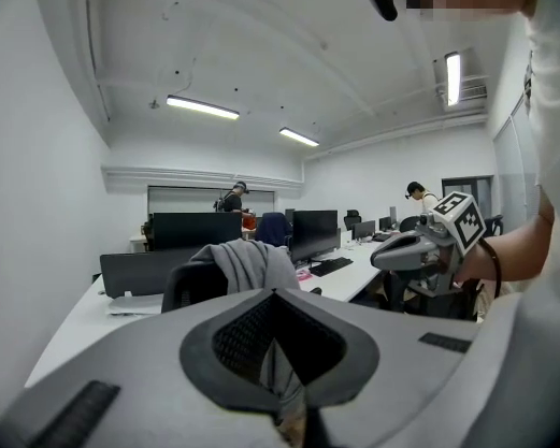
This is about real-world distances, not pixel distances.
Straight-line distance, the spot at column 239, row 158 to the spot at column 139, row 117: 2.72 m.
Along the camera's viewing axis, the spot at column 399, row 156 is 3.19 m out.
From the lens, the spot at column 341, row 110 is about 3.20 m away.
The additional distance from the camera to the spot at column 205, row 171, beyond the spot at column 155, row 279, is 2.71 m.
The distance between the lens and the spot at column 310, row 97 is 2.80 m.
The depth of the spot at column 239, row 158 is 4.10 m.
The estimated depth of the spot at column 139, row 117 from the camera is 2.48 m.
